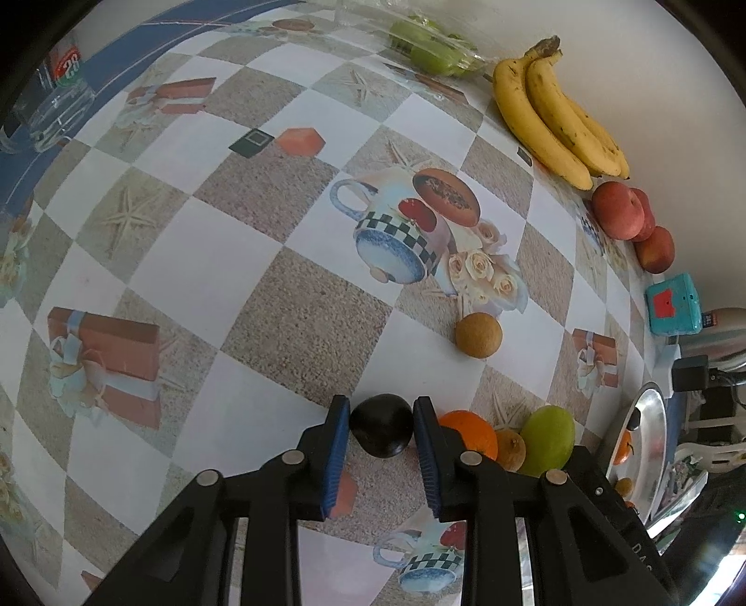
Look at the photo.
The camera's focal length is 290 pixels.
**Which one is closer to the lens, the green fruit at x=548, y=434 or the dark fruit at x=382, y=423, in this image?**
The dark fruit.

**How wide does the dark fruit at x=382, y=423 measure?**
About 0.027 meters.

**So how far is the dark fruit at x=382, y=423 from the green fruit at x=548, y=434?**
About 0.104 meters.

